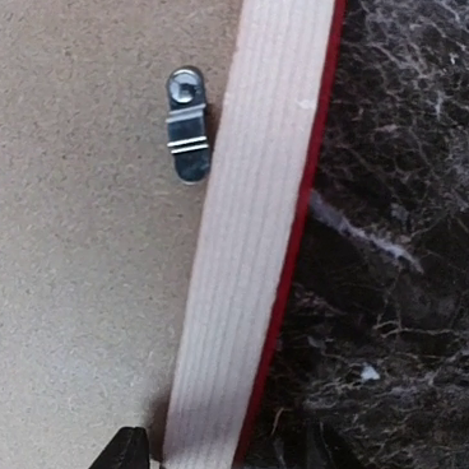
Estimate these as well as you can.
Tell me how long the small metal clip is, end to end. Measure in inches. Number only.
1

What depth would a depth sensor at the camera report for the small metal clip in inches? Number only.
3

